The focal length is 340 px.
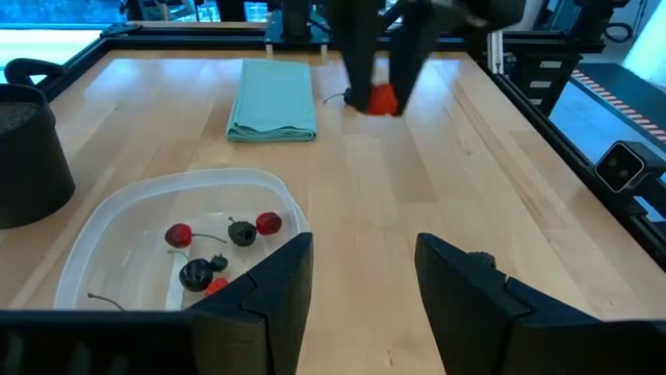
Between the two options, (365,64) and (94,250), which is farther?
(94,250)

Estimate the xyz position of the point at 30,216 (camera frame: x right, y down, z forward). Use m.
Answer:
(-0.287, 0.023, 0.314)

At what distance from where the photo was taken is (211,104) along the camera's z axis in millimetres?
502

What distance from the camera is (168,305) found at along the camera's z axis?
262 millimetres

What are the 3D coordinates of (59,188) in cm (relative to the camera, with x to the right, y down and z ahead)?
(-27.4, -0.4, 33.0)

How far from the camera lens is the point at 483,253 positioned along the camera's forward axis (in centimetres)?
29.9

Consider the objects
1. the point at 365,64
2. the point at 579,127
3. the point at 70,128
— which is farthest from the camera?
the point at 579,127

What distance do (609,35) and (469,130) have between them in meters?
0.514

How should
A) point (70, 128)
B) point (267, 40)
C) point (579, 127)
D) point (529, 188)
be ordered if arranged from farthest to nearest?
1. point (579, 127)
2. point (267, 40)
3. point (70, 128)
4. point (529, 188)

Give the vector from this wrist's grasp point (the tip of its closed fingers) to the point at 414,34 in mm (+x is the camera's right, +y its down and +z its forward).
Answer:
(46, -130, 128)

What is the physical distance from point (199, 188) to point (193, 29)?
1.678ft

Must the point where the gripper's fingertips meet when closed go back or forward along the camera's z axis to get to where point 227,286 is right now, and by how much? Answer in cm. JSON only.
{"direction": "back", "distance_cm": 3.9}

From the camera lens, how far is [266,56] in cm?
63.9

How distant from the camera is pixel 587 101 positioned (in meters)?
2.423

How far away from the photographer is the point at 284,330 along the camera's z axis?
72mm

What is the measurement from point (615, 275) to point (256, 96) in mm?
463

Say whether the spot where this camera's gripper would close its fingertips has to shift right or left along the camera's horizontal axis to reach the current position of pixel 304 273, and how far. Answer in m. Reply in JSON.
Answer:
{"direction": "left", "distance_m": 0.018}

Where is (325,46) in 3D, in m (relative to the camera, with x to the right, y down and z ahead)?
(-0.021, -0.281, 0.651)

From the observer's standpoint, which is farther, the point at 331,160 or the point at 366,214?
the point at 331,160

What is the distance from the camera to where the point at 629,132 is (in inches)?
83.27

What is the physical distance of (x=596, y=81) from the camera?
2.686 m

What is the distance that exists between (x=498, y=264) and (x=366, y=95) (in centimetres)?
19.8

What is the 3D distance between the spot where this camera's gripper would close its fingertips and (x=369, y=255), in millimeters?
204

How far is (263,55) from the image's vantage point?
0.642m

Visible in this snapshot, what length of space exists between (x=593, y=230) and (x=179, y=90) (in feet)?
1.911

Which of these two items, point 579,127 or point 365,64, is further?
point 579,127

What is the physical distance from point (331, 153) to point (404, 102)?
0.612 feet
